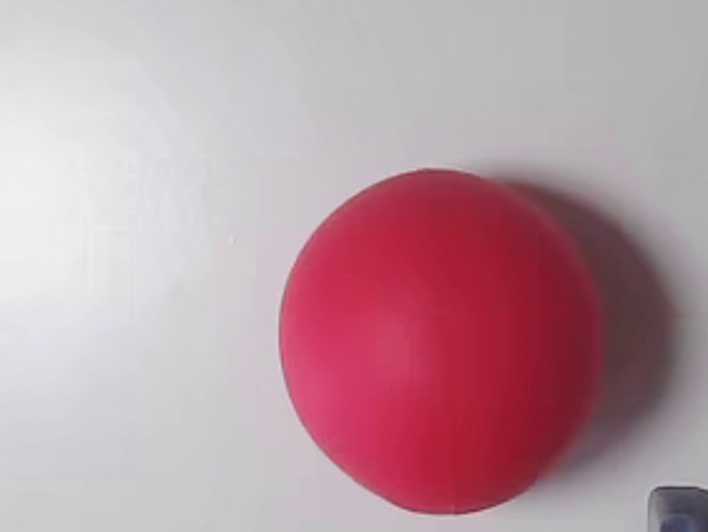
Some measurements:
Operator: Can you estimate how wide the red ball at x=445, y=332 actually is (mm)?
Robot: 59 millimetres
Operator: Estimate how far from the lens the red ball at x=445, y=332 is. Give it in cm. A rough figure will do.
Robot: 23 centimetres
